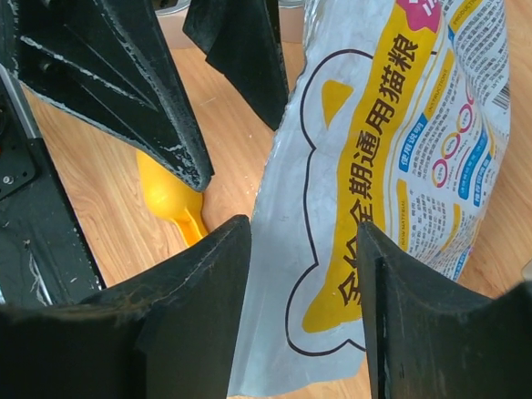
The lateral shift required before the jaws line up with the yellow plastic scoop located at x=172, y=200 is 6 inches to the left.
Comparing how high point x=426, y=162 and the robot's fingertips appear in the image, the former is higher.
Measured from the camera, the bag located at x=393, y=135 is 8 inches away.
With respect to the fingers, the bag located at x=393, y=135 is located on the right.
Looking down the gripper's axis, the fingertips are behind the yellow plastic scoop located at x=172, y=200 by 7 inches.
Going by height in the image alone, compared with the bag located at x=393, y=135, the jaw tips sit lower.
